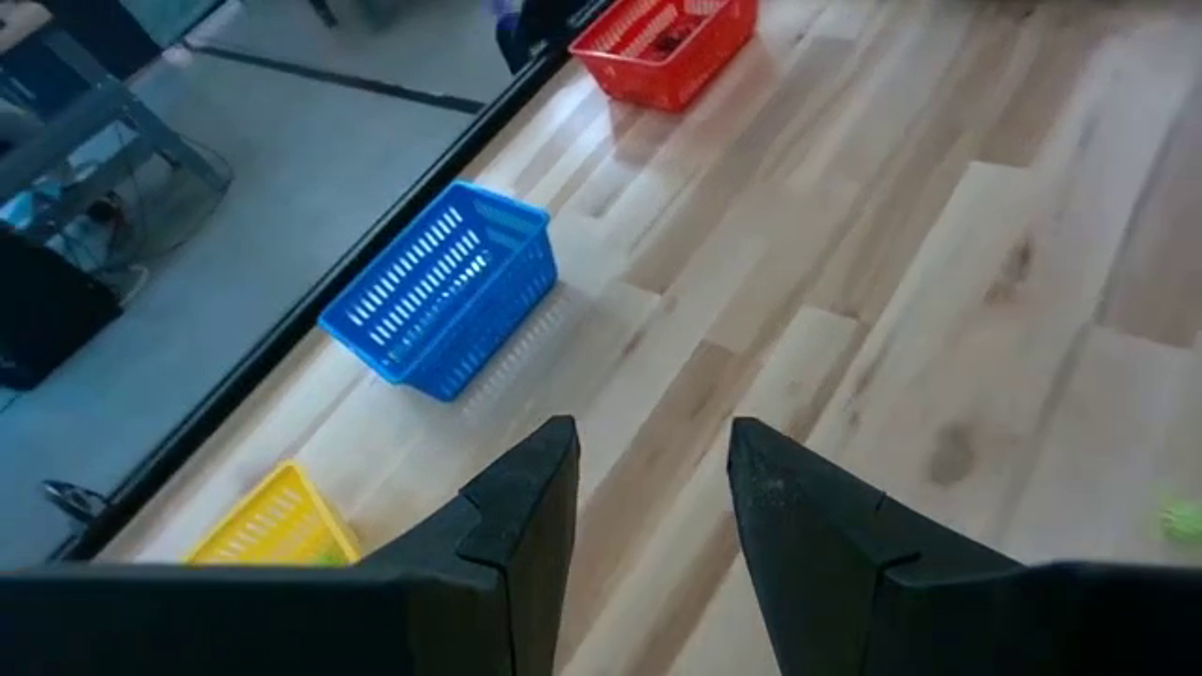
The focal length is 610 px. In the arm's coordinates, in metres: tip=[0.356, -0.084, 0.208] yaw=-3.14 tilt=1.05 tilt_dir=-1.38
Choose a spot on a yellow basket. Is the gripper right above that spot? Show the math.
Yellow basket: at (282, 528)
Spot straight below the gripper: (778, 672)
Error right in the picture: about -0.282 m
Error up in the picture: about 0.090 m
Picture right, in the arm's axes = (cos(yaw), sin(yaw)) = (cos(-3.14), sin(-3.14)) = (-1.000, -0.002)
Picture up, in the arm's axes = (-sin(yaw), cos(yaw)) = (0.002, -1.000)
Move = error right * picture right + error up * picture up = -0.282 * (-1.000, -0.002) + 0.090 * (0.002, -1.000) = (0.282, -0.089) m
Target = tip + move = (0.356, -0.084) + (0.282, -0.089) = (0.638, -0.173) m
Length of the move = sqrt(0.282^2 + (-0.089)^2) = 0.296 m
Lined up (within 0.02 m)? 0.296 >= 0.02, so no
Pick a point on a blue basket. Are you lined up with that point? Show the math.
Blue basket: at (444, 293)
Spot straight below the gripper: (778, 672)
Error right in the picture: about -0.214 m
Error up in the picture: about 0.283 m
Picture right, in the arm's axes = (cos(yaw), sin(yaw)) = (cos(-3.14), sin(-3.14)) = (-1.000, -0.002)
Picture up, in the arm's axes = (-sin(yaw), cos(yaw)) = (0.002, -1.000)
Move = error right * picture right + error up * picture up = -0.214 * (-1.000, -0.002) + 0.283 * (0.002, -1.000) = (0.215, -0.283) m
Target = tip + move = (0.356, -0.084) + (0.215, -0.283) = (0.571, -0.367) m
Length of the move = sqrt(0.215^2 + (-0.283)^2) = 0.355 m
Lined up (within 0.02 m)? 0.355 >= 0.02, so no
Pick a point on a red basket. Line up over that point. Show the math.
Red basket: at (658, 64)
Spot straight below the gripper: (778, 672)
Error right in the picture: about -0.013 m
Error up in the picture: about 0.417 m
Picture right, in the arm's axes = (cos(yaw), sin(yaw)) = (cos(-3.14), sin(-3.14)) = (-1.000, -0.002)
Picture up, in the arm's axes = (-sin(yaw), cos(yaw)) = (0.002, -1.000)
Move = error right * picture right + error up * picture up = -0.013 * (-1.000, -0.002) + 0.417 * (0.002, -1.000) = (0.014, -0.417) m
Target = tip + move = (0.356, -0.084) + (0.014, -0.417) = (0.370, -0.501) m
Length of the move = sqrt(0.014^2 + (-0.417)^2) = 0.417 m
Lined up before moving (within 0.02 m)? 0.417 >= 0.02, so no
